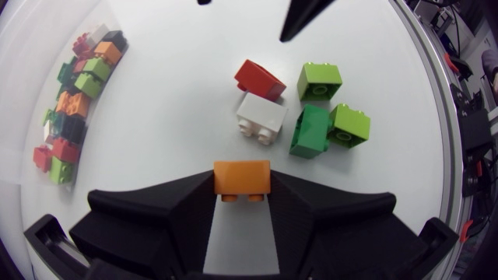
**Question:** What distance is the orange brick at pixel (242, 172) from the camera at?
**Answer:** 9.4 centimetres

**Question:** Would you say the spot at (132, 93) sits under 10 centimetres away from the camera? True or false?
**Answer:** false

**Question:** Can you tell how far the spot at (328, 56) is from the camera?
**Answer:** 17.1 centimetres

**Question:** Work out how far the spot at (363, 83) is from the camera's viewpoint.
**Answer:** 15.7 centimetres

**Question:** From the viewpoint of this shot, is the spot at (330, 116) under 10 centimetres away? True or false?
**Answer:** false

**Question:** What is the distance between the camera and the spot at (237, 46)?
**Answer:** 18.3 centimetres

**Question:** how far the spot at (328, 56) from the orange brick at pixel (242, 172)
**Answer:** 16.2 centimetres

**Question:** quick q: the spot at (380, 47) under 30 centimetres from the cam? True or false?
**Answer:** true

